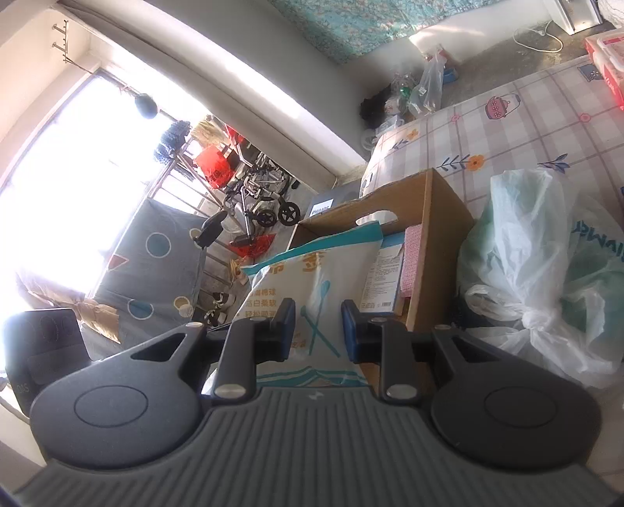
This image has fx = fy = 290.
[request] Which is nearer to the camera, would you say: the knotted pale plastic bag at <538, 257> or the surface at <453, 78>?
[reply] the knotted pale plastic bag at <538, 257>
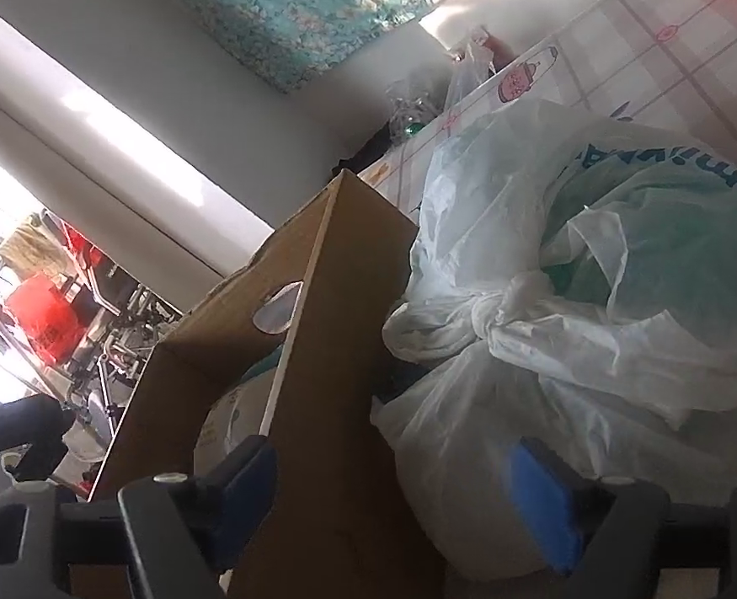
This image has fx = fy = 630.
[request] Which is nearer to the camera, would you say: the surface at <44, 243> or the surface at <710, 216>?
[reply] the surface at <710, 216>
